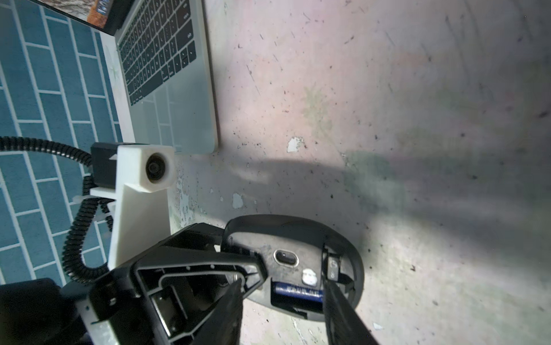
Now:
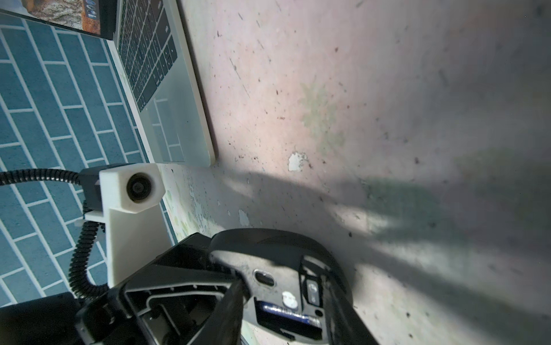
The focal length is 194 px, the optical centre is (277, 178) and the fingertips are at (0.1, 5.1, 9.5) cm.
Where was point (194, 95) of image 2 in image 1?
[208, 91]
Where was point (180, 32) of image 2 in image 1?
[203, 39]
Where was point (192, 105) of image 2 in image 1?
[204, 99]
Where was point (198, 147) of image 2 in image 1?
[202, 136]
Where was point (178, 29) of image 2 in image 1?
[201, 37]
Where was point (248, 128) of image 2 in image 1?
[255, 119]
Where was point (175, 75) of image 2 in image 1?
[190, 73]
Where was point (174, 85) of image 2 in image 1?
[188, 81]
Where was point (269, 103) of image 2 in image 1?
[277, 100]
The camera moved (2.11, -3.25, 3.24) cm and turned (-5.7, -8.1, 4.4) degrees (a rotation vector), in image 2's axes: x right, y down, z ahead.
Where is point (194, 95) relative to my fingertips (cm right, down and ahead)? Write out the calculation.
Same point in image 1: (208, 91)
Lens distortion: small
With the camera's turn undone = (208, 91) rotated by (5.7, 8.1, -4.4) degrees = (228, 76)
Parallax in x = 228 - 194 = 34 px
Pixels from centre = 228 - 277 = -49 px
Depth = (focal length * move right - pixels from centre * move ahead) / parallax = (194 * 2.11 - (-49) * 3.24) / 34 = (409.34 - (-158.76)) / 34 = 568.1 / 34 = 16.7 cm
Right of the camera: about -7.2 cm
Down from the camera: about -6.7 cm
From the fingertips = (right, down, depth) - fingertips = (-7.2, -6.7, 16.7) - (0.1, 5.1, 9.5) = (-7.3, -11.8, 7.2) cm
Is that point where the fingertips would close? no
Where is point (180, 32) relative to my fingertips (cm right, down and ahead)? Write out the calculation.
Same point in image 1: (203, 39)
Lens distortion: small
With the camera's turn undone = (203, 39) rotated by (5.7, 8.1, -4.4) degrees = (217, 21)
Parallax in x = 217 - 180 = 37 px
Pixels from centre = 217 - 277 = -60 px
Depth = (focal length * move right - pixels from centre * move ahead) / parallax = (194 * 2.11 - (-60) * 3.24) / 37 = (409.34 - (-194.4)) / 37 = 603.74 / 37 = 16.3 cm
Right of the camera: about -8.3 cm
Down from the camera: about -11.5 cm
From the fingertips = (right, down, depth) - fingertips = (-8.3, -11.5, 16.3) - (0.1, 5.1, 9.5) = (-8.4, -16.6, 6.8) cm
Is that point where the fingertips would close? no
